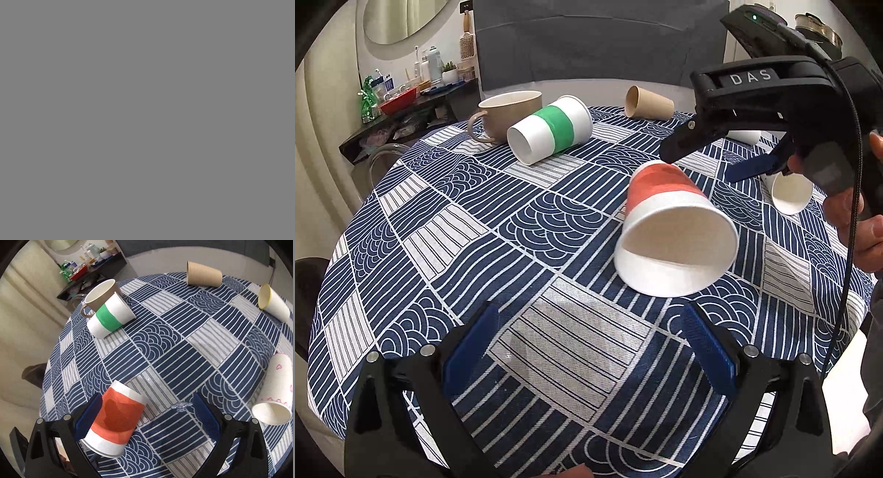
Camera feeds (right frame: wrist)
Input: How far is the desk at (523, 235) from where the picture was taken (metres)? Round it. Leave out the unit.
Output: 0.18
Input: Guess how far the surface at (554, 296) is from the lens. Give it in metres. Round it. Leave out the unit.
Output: 0.15
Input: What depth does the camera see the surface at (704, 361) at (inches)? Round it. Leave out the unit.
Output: 3
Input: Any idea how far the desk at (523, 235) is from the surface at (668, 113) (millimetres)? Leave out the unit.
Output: 387
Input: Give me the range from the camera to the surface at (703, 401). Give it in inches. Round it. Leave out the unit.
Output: 4
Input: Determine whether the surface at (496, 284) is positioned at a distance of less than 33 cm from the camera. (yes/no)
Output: Yes
